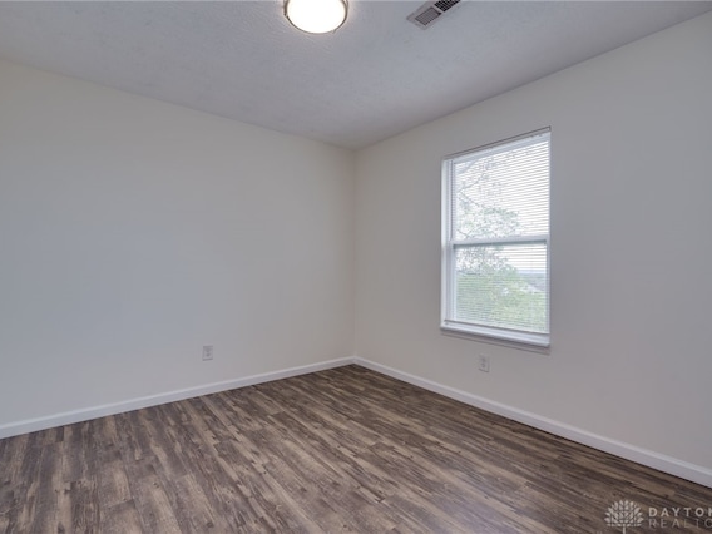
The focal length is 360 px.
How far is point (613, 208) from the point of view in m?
2.40

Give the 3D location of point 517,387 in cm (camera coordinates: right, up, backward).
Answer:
(126, -95, -287)

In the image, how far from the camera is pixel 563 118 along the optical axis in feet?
8.62

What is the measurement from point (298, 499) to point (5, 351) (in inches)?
90.6

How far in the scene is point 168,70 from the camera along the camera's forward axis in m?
2.57

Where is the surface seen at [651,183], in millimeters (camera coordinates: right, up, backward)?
(1793, 508, -2253)

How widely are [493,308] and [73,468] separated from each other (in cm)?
314

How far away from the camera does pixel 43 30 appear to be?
2124 mm

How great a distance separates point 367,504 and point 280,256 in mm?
2558

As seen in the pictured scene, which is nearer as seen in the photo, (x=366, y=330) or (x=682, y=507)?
(x=682, y=507)

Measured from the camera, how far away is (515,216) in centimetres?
295

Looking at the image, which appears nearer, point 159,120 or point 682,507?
point 682,507

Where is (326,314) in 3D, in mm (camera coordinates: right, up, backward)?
(-357, -555, -4228)

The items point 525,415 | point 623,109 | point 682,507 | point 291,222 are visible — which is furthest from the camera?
point 291,222

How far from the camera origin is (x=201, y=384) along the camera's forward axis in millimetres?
3287

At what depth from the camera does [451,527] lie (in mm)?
1688

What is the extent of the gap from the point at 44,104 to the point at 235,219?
1.62m

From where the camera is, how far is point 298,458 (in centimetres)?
226

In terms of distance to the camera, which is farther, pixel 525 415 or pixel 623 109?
pixel 525 415

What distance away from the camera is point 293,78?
2695mm

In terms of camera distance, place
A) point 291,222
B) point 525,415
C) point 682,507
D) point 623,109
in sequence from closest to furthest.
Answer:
point 682,507 < point 623,109 < point 525,415 < point 291,222

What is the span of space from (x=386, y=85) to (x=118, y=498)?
317cm

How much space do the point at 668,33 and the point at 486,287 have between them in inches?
77.3
